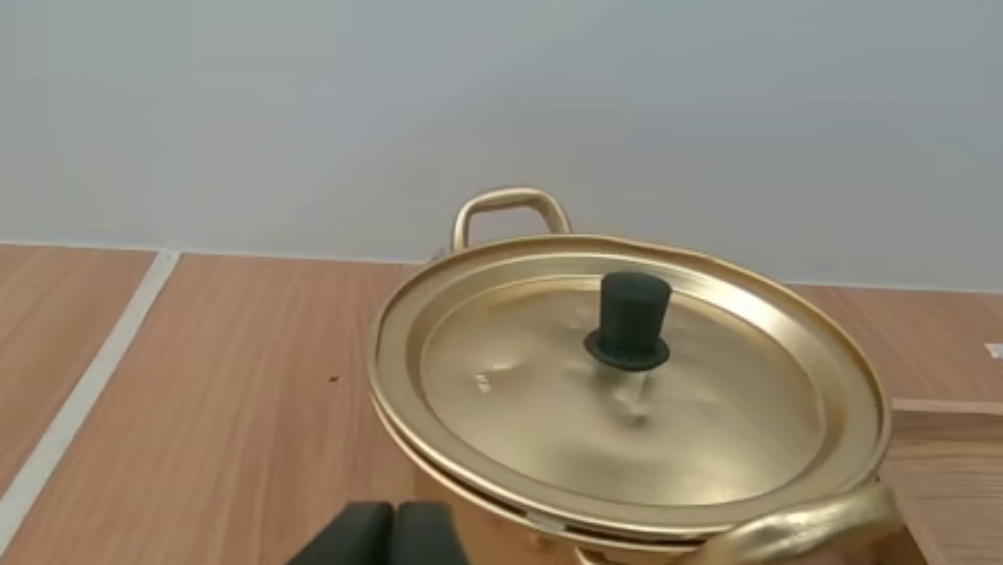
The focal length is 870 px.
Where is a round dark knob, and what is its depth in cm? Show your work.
Position in the image: (626, 342)
Endpoints: (626, 369), (630, 273)
Size in pixels = √((630 − 626)² + (369 − 273)²) = 96 px
Physical size ≈ 3.1 cm
Distance = focal length × physical size / size in pixels = 870 × 3.1 / 96 = 28.1 cm
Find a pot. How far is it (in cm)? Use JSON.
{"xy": [642, 425], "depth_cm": 25.6}
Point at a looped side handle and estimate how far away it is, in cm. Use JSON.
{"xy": [856, 516], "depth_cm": 20.2}
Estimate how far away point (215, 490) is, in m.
0.327
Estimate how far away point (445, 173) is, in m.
0.467
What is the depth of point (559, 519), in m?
0.224
